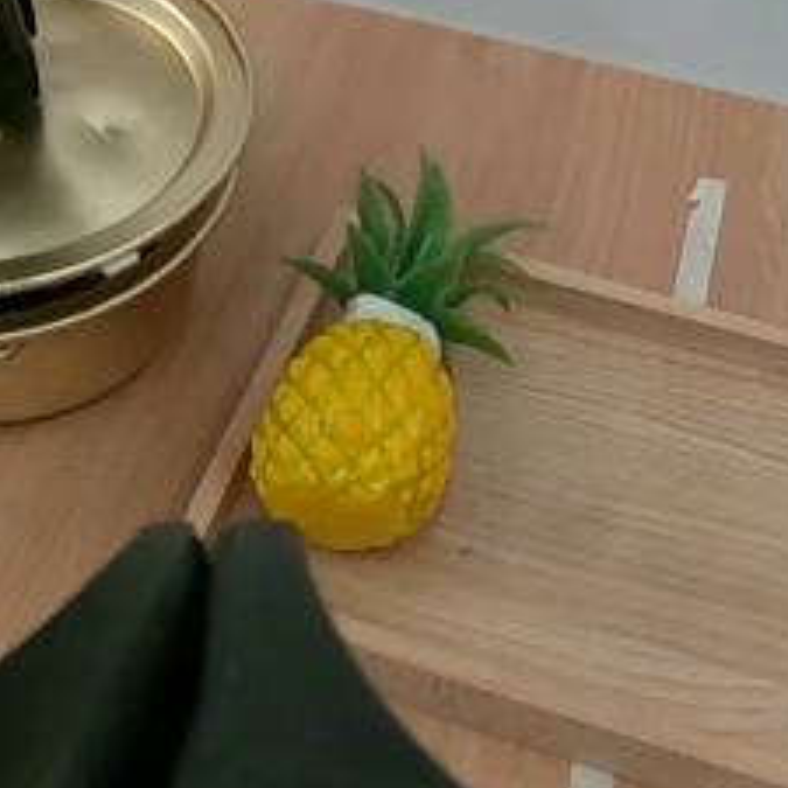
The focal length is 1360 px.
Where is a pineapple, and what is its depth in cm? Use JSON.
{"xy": [355, 429], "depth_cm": 37.4}
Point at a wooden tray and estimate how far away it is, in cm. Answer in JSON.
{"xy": [761, 569], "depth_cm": 41.2}
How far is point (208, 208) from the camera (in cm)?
41.8
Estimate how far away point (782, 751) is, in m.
0.372
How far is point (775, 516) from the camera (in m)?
0.425
